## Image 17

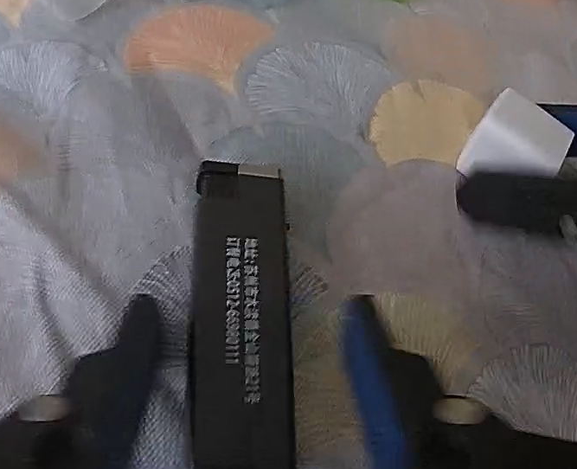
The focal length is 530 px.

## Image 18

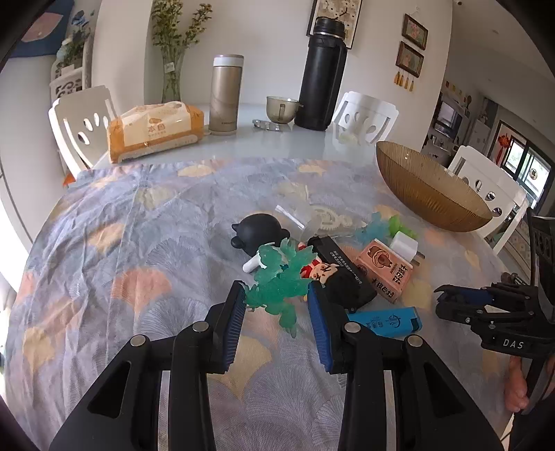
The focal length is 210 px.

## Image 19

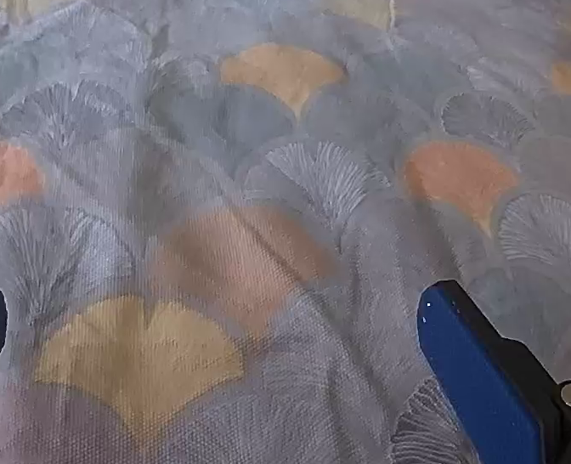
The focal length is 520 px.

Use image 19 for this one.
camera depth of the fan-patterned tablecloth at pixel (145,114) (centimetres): 19.7
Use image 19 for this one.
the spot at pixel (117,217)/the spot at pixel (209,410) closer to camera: spot at pixel (209,410)
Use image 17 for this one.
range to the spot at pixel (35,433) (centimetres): 7.4
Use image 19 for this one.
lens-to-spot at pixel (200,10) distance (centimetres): 24.9
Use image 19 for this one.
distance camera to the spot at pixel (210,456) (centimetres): 12.8
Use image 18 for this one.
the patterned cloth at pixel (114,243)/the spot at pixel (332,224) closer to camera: patterned cloth at pixel (114,243)
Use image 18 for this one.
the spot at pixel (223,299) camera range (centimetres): 15.2
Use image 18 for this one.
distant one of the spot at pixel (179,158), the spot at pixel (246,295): spot at pixel (179,158)
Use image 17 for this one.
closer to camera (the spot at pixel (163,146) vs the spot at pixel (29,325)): spot at pixel (29,325)
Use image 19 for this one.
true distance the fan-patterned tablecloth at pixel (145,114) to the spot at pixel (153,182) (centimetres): 3.6
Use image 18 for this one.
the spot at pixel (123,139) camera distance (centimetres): 27.9
